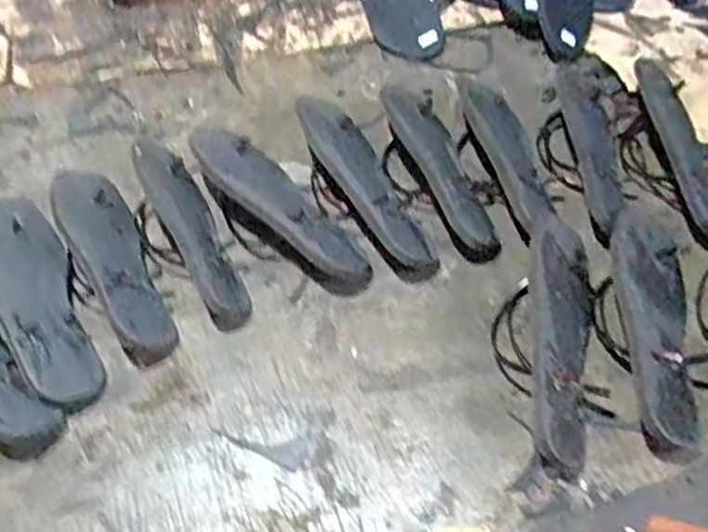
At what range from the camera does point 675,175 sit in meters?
0.789

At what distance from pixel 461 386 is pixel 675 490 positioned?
0.659 ft

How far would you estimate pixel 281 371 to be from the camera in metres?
0.697

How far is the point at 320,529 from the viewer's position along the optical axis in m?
0.611

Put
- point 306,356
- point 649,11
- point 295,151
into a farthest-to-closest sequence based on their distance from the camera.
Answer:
point 649,11 > point 295,151 > point 306,356

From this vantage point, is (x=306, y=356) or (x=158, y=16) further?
(x=158, y=16)

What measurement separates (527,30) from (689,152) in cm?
28.5

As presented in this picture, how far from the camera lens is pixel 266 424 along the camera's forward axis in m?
0.667

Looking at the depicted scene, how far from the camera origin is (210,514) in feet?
2.035

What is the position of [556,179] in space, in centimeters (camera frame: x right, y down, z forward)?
(23.1, -9.9, 82.5)

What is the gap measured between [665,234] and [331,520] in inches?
17.58

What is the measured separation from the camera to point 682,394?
25.36 inches

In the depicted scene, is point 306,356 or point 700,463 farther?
point 306,356

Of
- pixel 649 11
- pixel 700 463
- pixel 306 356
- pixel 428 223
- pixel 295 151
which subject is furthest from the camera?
pixel 649 11

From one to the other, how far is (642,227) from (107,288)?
543 mm

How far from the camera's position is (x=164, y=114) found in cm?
91.6

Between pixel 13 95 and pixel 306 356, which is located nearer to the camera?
pixel 306 356

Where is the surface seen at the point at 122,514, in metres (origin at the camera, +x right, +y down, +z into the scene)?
(-0.200, 0.214, 0.621)

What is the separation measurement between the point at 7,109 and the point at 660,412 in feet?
2.760

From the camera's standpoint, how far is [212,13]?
1.013m

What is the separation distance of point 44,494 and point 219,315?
0.220 m

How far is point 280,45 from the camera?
97.7 cm

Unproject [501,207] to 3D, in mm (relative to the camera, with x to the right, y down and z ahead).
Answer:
(162, -64, 793)
